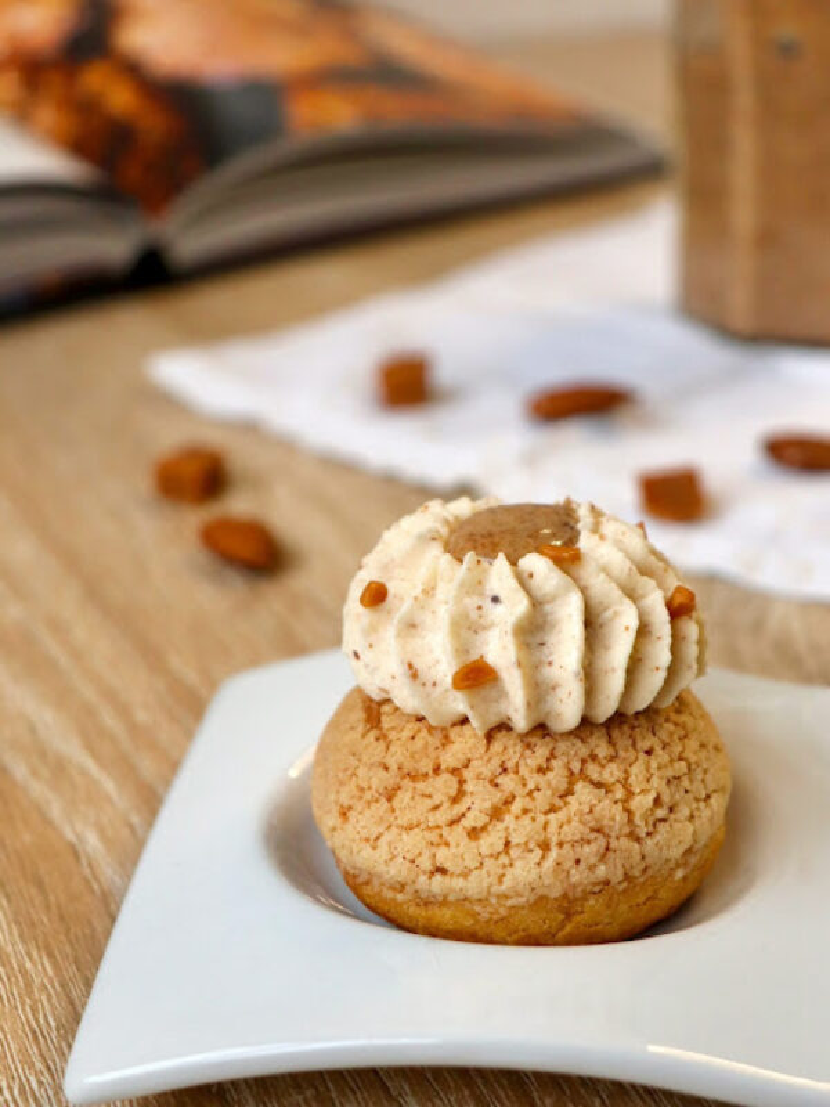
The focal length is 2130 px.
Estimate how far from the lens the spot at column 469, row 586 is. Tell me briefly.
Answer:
274 mm.
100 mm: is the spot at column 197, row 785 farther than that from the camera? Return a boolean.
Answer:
True
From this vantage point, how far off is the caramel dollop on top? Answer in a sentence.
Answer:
It's 284 mm away.
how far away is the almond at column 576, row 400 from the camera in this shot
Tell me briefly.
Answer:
Maybe 468 mm.
